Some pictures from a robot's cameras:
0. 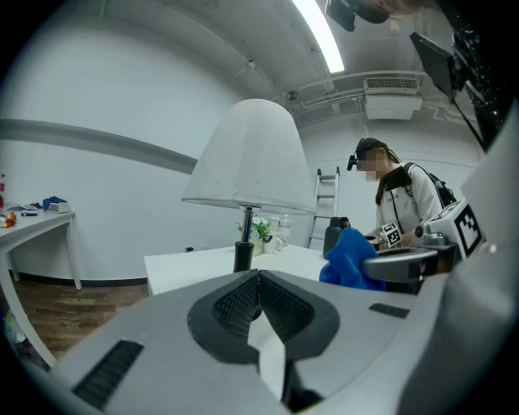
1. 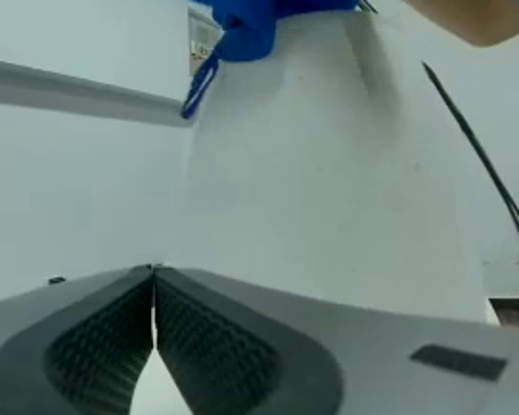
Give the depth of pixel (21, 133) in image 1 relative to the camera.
about 101.4 centimetres

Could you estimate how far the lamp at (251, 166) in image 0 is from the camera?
about 11.9 centimetres

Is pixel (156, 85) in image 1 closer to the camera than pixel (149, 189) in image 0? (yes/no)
no

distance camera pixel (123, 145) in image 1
about 156.8 centimetres

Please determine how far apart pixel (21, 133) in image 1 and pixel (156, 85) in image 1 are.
about 87.3 centimetres

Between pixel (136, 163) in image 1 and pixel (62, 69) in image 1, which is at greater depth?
pixel (136, 163) in image 1

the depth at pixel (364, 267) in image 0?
about 12.4 centimetres

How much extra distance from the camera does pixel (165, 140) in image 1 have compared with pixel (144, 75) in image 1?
about 38.7 centimetres

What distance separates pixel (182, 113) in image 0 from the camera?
about 106.6 centimetres

